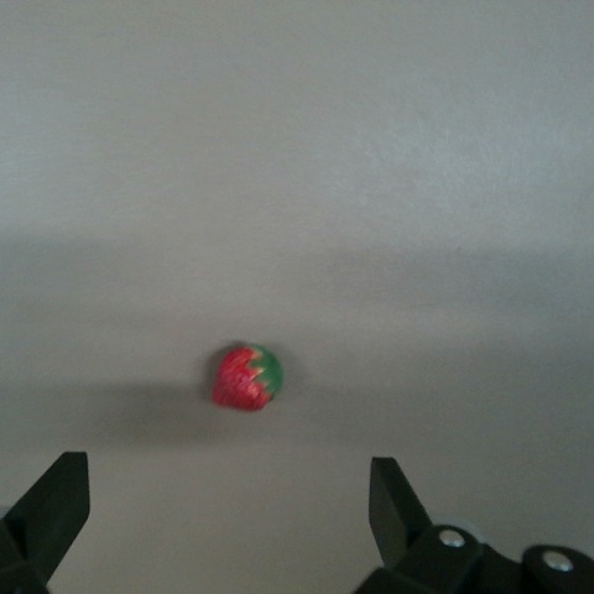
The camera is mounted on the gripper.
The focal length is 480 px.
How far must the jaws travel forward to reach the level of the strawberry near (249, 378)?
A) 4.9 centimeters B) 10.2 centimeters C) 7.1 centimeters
C
